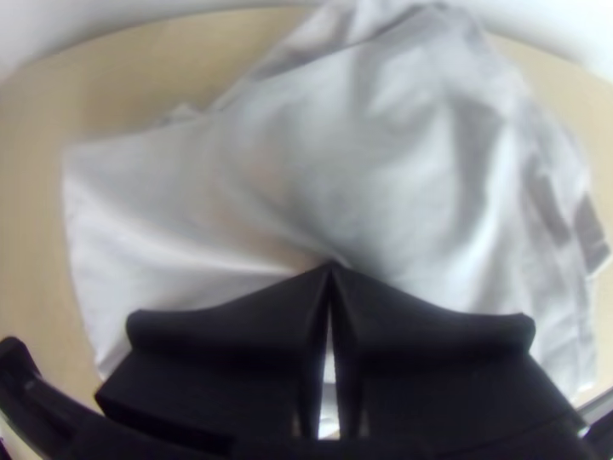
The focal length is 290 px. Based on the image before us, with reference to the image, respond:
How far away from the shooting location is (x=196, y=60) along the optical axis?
0.201 m

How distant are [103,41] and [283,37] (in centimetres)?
25.7

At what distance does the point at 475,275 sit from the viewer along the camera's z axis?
0.468ft

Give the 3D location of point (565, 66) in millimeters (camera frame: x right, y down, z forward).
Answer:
(237, -144, 155)

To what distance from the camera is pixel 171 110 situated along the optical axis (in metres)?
0.192

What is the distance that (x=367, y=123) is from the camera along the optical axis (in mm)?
161

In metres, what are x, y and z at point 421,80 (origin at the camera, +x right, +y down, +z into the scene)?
(0.076, -0.099, 0.166)

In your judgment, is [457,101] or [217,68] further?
[217,68]

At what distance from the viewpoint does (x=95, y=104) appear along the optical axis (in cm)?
21.2

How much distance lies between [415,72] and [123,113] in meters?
0.237

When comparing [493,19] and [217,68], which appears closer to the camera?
[217,68]

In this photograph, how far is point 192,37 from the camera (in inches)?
8.24

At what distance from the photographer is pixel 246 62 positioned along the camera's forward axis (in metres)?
0.192

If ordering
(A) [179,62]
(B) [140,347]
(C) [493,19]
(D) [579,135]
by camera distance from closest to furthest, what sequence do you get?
(B) [140,347] → (D) [579,135] → (A) [179,62] → (C) [493,19]

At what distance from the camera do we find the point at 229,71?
19.2cm

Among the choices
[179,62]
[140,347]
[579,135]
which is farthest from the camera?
[179,62]

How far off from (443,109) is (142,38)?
299 millimetres

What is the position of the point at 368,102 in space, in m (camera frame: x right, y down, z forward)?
(0.037, -0.077, 0.164)

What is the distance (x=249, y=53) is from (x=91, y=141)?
16.1 cm

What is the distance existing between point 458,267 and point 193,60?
0.813ft

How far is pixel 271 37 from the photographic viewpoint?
194 millimetres

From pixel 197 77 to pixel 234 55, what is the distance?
34 mm

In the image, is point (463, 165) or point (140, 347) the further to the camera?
point (463, 165)
